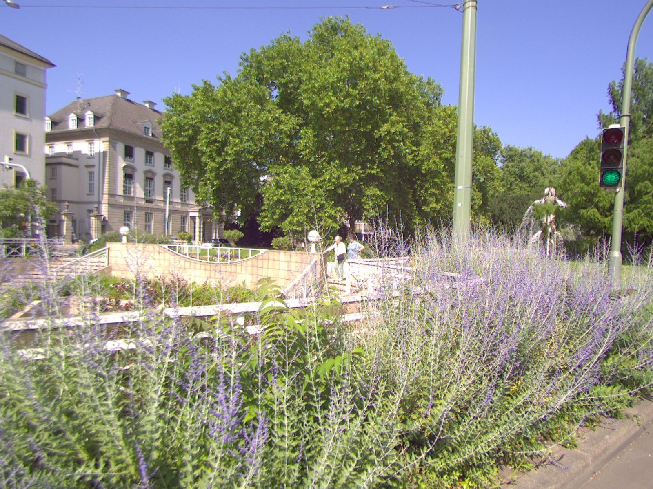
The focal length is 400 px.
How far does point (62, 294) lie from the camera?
16931 mm

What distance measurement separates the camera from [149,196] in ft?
185

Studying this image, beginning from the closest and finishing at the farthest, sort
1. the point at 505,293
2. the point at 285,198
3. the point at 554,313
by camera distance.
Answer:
the point at 505,293
the point at 554,313
the point at 285,198

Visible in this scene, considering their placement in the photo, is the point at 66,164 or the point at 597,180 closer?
the point at 597,180

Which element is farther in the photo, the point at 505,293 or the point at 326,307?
the point at 326,307

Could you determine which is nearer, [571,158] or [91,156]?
[571,158]

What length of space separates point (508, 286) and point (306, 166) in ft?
100

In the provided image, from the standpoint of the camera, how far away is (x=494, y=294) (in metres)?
2.61

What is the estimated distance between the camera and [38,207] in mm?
20106

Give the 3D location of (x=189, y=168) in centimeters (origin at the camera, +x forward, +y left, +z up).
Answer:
(3836, 1303, 697)

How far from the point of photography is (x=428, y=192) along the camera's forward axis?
1270 inches

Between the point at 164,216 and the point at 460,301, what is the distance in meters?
61.6

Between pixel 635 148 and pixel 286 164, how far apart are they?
27.8 m

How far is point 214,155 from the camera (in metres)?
28.9

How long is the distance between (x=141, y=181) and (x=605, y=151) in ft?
189

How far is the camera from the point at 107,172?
50285mm

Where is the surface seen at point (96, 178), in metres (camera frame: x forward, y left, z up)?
(50.74, 28.72, 7.96)

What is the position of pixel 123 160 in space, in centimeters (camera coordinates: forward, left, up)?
(5237, 2619, 1042)

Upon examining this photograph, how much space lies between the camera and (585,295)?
328 centimetres

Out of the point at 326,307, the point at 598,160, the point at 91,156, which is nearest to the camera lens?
the point at 598,160

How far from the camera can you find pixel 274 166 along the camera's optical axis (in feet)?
97.7

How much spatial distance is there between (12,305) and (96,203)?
3994cm

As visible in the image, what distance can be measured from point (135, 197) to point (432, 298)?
189 feet
